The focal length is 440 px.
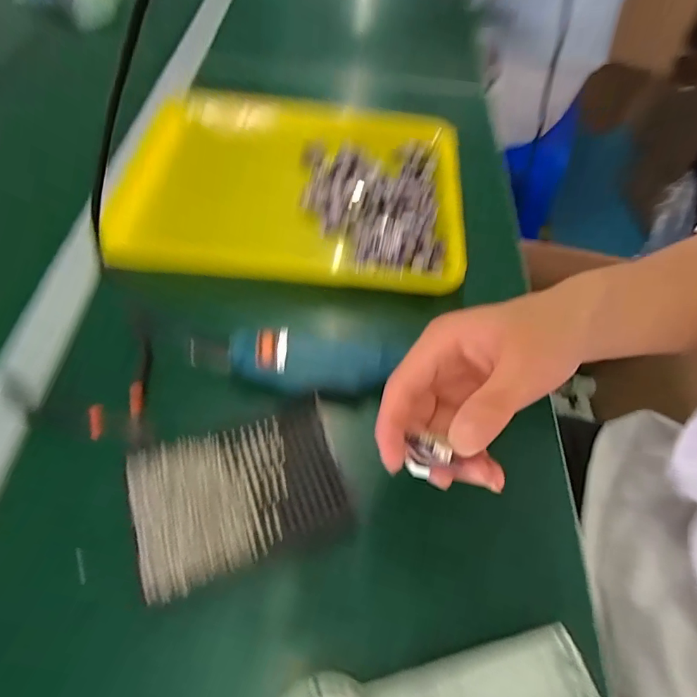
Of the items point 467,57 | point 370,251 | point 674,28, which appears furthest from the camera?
point 674,28

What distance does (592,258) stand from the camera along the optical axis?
84.9 centimetres

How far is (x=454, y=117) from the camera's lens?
63.0 cm

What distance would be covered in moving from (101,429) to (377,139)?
0.433 meters

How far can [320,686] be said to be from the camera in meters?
0.224

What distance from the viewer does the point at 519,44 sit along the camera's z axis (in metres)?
1.075

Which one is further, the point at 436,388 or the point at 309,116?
the point at 309,116

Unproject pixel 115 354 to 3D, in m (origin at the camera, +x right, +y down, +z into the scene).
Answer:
(-0.188, 0.005, 0.358)

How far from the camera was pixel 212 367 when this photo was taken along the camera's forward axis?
0.341m

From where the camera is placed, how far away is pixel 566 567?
0.374 meters

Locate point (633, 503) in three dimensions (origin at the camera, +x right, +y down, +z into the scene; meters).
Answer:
(0.253, 0.138, 0.395)

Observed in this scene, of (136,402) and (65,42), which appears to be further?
(65,42)

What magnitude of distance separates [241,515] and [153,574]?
2.24 inches

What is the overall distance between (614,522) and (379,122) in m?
0.482

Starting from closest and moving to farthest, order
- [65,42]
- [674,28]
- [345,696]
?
[345,696] → [65,42] → [674,28]

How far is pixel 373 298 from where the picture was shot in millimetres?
399

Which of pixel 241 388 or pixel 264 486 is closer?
pixel 264 486

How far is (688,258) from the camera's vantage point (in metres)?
0.308

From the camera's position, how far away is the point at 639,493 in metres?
0.396

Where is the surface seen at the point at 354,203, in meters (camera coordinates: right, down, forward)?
(0.006, -0.145, 0.447)

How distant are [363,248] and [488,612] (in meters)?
0.331

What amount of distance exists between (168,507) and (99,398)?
0.127 m

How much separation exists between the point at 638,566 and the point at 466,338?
270 millimetres
